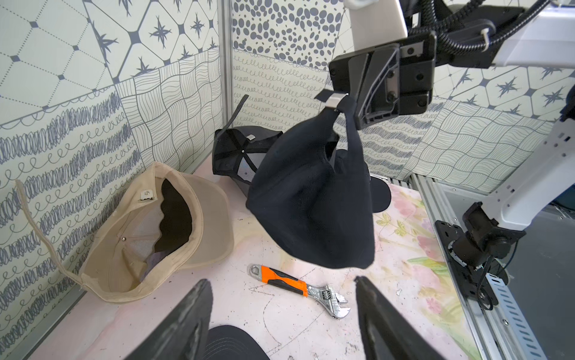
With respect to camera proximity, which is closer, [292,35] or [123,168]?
[123,168]

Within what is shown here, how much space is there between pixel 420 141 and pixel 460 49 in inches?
21.03

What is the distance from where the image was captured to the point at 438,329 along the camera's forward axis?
0.387 metres

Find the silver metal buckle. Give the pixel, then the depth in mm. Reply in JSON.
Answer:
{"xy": [334, 99], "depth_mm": 182}

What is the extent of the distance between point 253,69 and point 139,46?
0.364 metres

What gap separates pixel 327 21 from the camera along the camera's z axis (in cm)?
55.3

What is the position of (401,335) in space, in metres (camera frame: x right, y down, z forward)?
(0.037, 0.047, 0.063)

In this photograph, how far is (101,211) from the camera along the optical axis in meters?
0.377

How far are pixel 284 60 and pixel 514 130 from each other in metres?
0.712

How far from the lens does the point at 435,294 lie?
0.435 meters

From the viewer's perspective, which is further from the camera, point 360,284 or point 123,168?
point 123,168

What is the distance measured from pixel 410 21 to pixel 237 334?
1.554 ft

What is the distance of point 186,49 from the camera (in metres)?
0.500

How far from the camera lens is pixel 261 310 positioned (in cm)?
36.7

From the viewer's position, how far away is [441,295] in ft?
1.429

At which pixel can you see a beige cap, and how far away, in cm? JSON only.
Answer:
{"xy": [175, 217], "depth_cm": 43.9}

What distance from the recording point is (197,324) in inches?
3.18

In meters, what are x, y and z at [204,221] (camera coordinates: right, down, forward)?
(-0.168, 0.093, 0.429)

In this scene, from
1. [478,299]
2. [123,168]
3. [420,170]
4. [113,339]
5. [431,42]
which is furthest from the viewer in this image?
[420,170]
